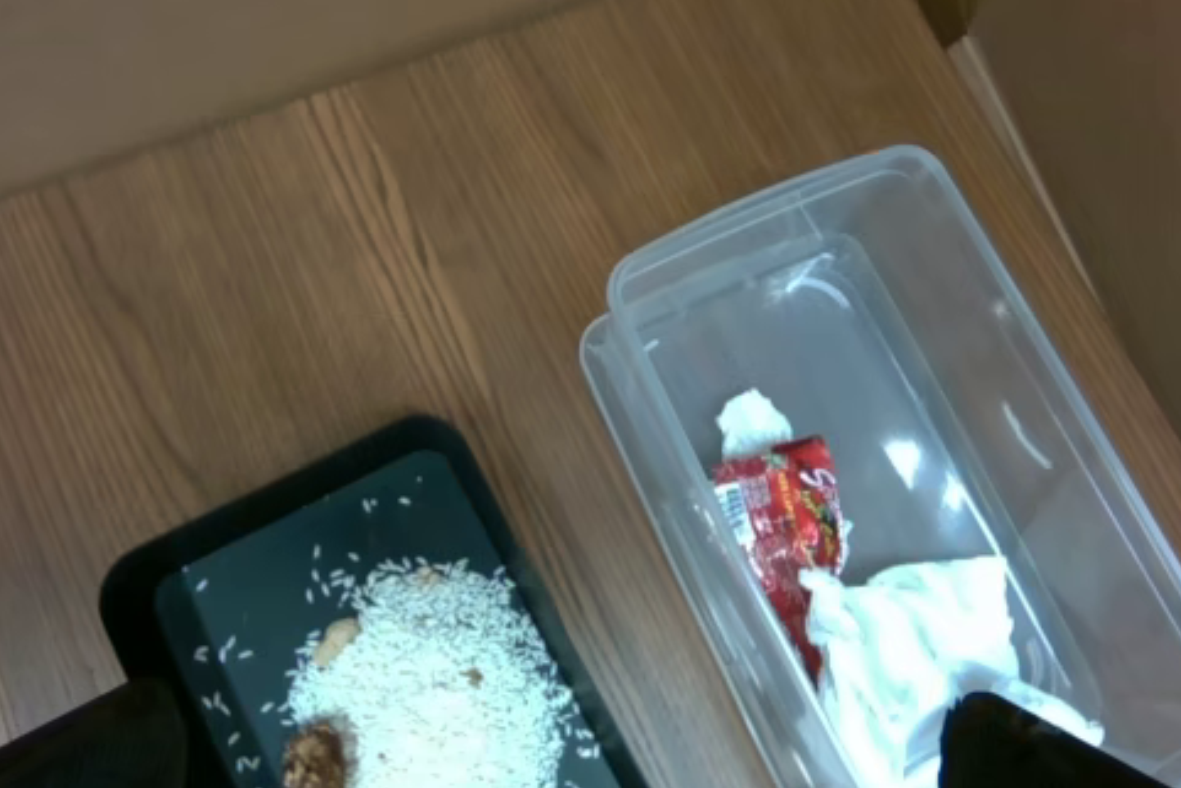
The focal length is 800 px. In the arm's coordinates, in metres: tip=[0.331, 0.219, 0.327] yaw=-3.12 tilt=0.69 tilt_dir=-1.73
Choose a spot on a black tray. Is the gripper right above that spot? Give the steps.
Black tray: at (239, 551)
Going straight down, the gripper lands at: (473, 646)
Gap right in the picture ≈ -0.121 m
Gap up in the picture ≈ 0.047 m
Picture right, in the arm's axes = (cos(yaw), sin(yaw)) = (cos(-3.12), sin(-3.12)) = (-1.000, -0.022)
Picture up, in the arm's axes = (-sin(yaw), cos(yaw)) = (0.022, -1.000)
Move = gap right × picture right + gap up × picture up = -0.121 × (-1.000, -0.022) + 0.047 × (0.022, -1.000) = (0.122, -0.044) m
New position = tip + move = (0.331, 0.219) + (0.122, -0.044) = (0.453, 0.175) m
Distance to move = √(0.122² + (-0.044)²) = 0.130 m
Lined up (within 0.02 m)? 0.130 ≥ 0.02, so no
